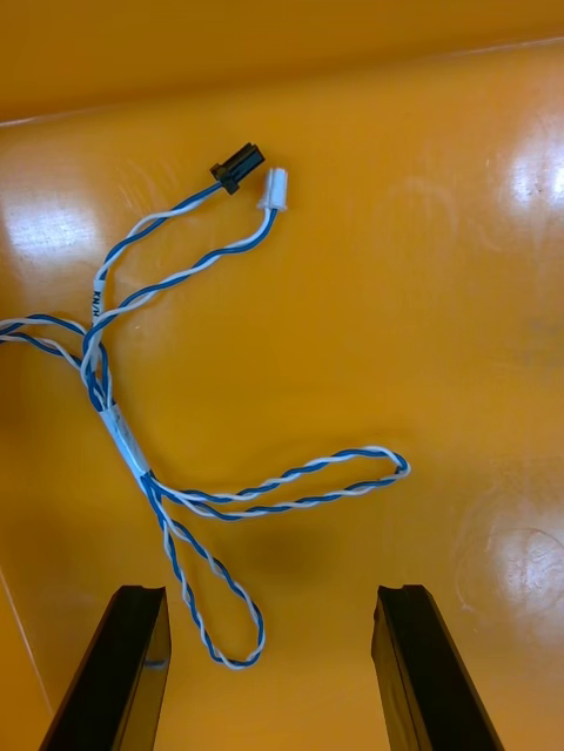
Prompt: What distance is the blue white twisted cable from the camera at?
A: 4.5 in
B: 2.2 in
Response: A

